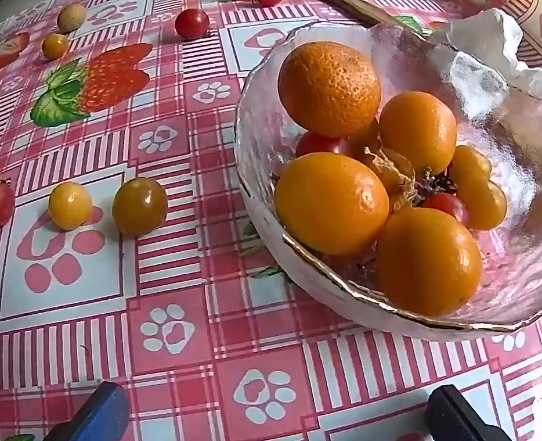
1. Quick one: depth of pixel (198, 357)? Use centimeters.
10.3
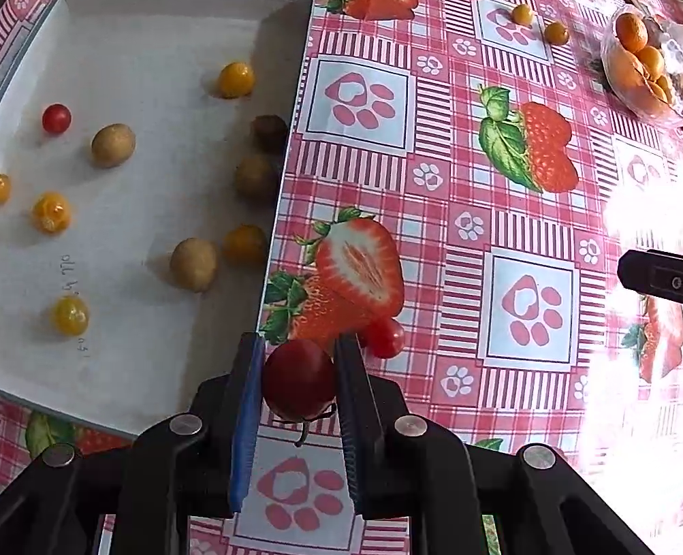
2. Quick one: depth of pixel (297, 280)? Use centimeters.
23.4
